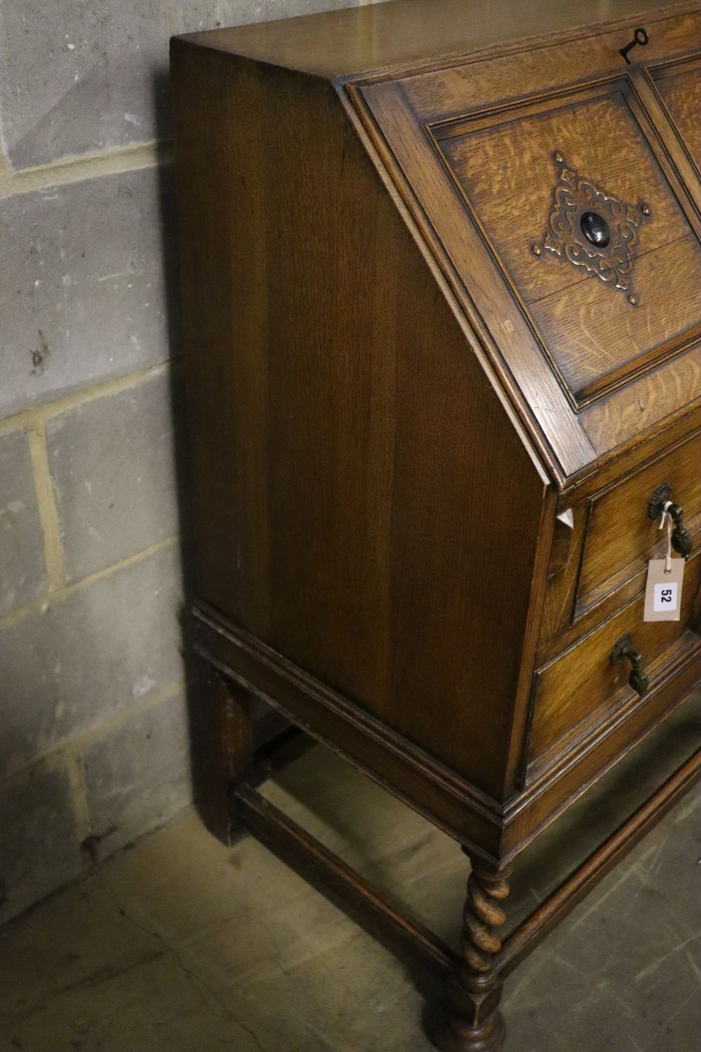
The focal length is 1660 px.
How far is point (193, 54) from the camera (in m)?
1.561
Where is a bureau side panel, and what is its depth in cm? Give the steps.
Position in the image: (347, 422)
Edges: (216, 54), (499, 795)
Span in the image = sqrt((499 - 216)^2 + (795 - 54)^2) = 793 px
Real span ≈ 75.4 cm
Distance from the camera = focal length * real span / span in the image = 1660 * 75.4 / 793 = 157.8 cm
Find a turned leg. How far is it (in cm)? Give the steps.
Position in the image: (220, 748)
Edges: (218, 670), (226, 843)
Span in the image = sqrt((226 - 218)^2 + (843 - 670)^2) = 173 px
Real span ≈ 20.8 cm
Distance from the camera = focal length * real span / span in the image = 1660 * 20.8 / 173 = 199.6 cm
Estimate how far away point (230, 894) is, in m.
1.995
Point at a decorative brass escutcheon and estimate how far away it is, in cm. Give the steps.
Position in the image: (591, 229)
Edges: (554, 151), (638, 303)
Span in the image = sqrt((638 - 554)^2 + (303 - 151)^2) = 174 px
Real span ≈ 16.1 cm
Distance from the camera = focal length * real span / span in the image = 1660 * 16.1 / 174 = 153.6 cm
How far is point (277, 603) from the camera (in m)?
1.756
